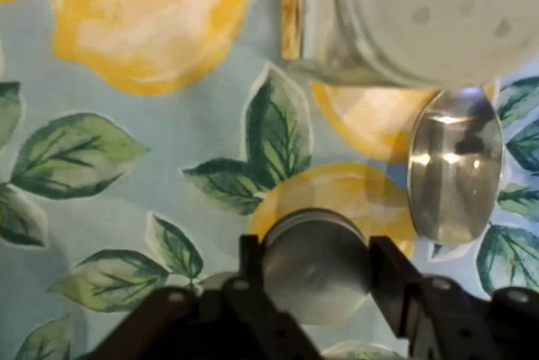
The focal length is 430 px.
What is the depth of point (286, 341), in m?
0.093
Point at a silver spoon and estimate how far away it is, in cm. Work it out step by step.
Position in the image: (458, 143)
Edges: (408, 160), (501, 171)
Size in the image = sqrt((501 - 408)**2 + (171 - 160)**2) = 94 px
Physical size ~ 3.4 cm
Depth = focal length * physical size / size in the image = 430 * 3.4 / 94 = 15.6 cm
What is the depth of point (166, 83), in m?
0.173
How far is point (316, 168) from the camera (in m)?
0.184
